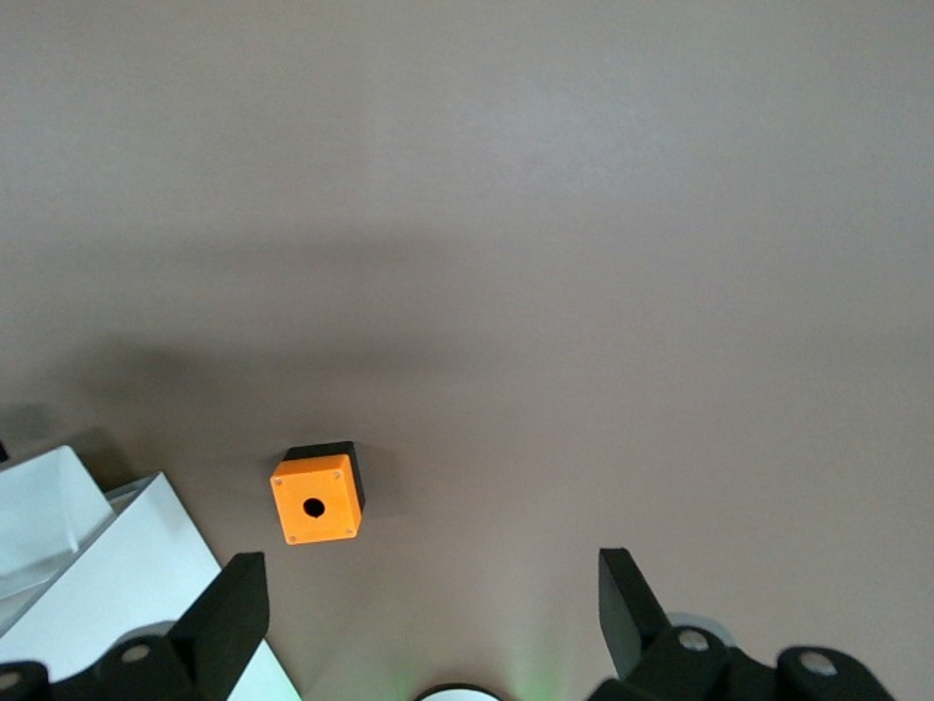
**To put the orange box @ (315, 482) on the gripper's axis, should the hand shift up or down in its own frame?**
down

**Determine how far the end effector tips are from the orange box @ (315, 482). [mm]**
417

